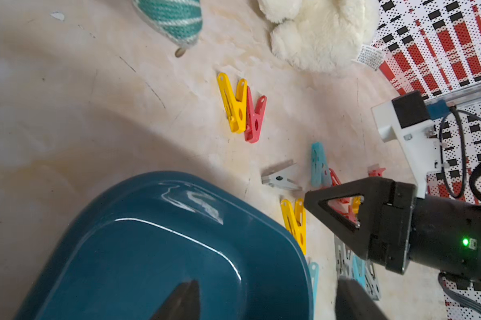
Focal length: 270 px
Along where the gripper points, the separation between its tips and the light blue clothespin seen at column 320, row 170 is 9.0 inches.
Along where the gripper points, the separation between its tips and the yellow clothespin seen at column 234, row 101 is 7.3 inches.
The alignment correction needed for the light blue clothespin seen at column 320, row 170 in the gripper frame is 2.7 inches right and 3.8 inches down.
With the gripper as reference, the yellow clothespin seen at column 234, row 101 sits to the left.
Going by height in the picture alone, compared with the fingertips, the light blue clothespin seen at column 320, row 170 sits higher.
